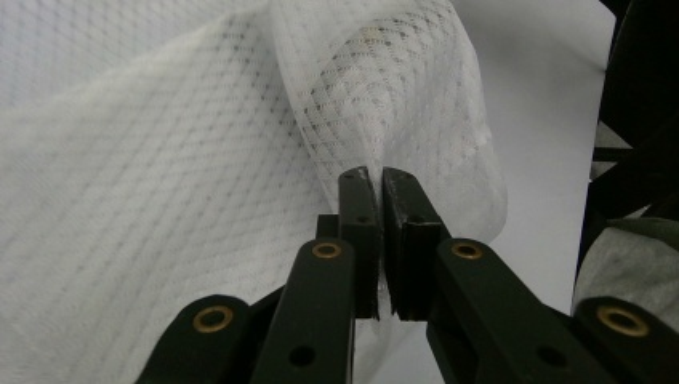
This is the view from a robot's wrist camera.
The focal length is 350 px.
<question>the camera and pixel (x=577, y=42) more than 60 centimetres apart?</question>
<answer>no</answer>
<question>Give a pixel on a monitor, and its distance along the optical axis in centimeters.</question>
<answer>There isn't a monitor in this view.</answer>
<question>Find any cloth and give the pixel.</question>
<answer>(x=159, y=176)</answer>
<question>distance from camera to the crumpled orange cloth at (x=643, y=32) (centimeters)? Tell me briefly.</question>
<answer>I'd need a view that shows the crumpled orange cloth, and this one doesn't.</answer>
